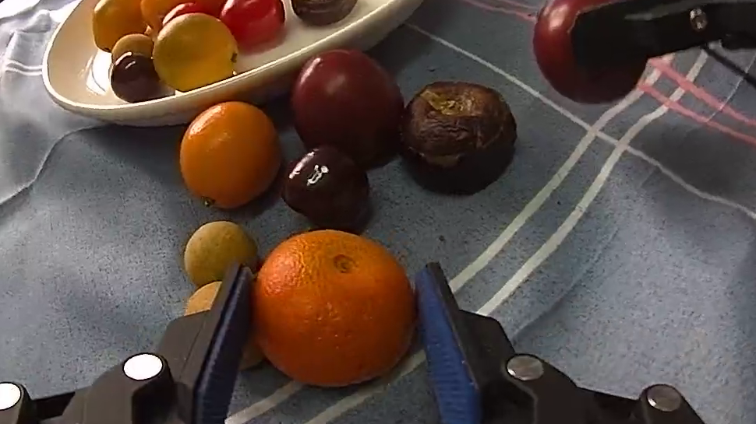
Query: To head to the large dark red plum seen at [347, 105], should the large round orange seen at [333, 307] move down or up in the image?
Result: up
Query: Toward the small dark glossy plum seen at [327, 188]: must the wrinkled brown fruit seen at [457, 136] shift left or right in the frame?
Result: left
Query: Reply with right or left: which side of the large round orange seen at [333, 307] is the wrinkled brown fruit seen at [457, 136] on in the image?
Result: right
